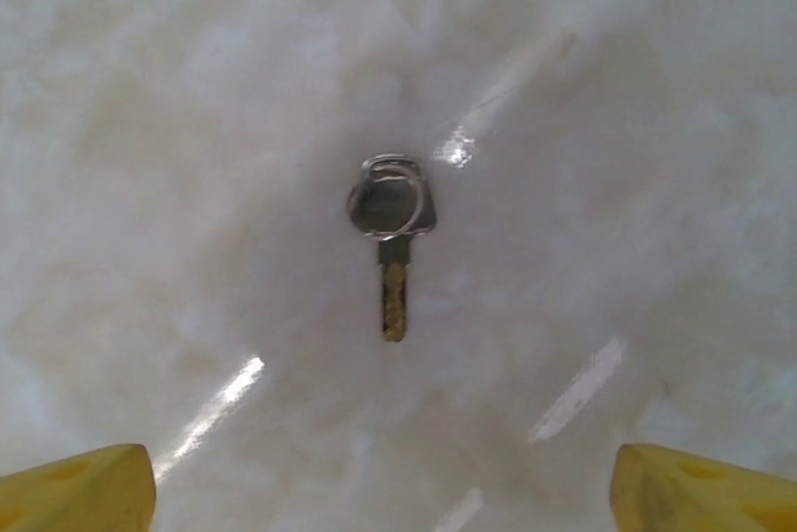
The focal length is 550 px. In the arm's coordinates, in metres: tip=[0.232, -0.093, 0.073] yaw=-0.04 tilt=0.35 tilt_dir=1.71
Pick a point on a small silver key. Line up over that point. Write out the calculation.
Small silver key: at (390, 205)
Going straight down, the gripper lands at: (397, 361)
Offset right in the image: about -0.002 m
Offset up in the image: about 0.045 m
Image right, in the arm's axes = (cos(yaw), sin(yaw)) = (cos(-0.04), sin(-0.04)) = (0.999, -0.040)
Image up, in the arm's axes = (-sin(yaw), cos(yaw)) = (0.040, 0.999)
Move = offset right * image right + offset up * image up = -0.002 * (0.999, -0.040) + 0.045 * (0.040, 0.999) = (0.000, 0.045) m
Target = tip + move = (0.232, -0.093) + (0.000, 0.045) = (0.232, -0.048) m
Distance to move = sqrt(0.000^2 + 0.045^2) = 0.045 m
Lined up before moving (within 0.02 m)? 0.045 >= 0.02, so no
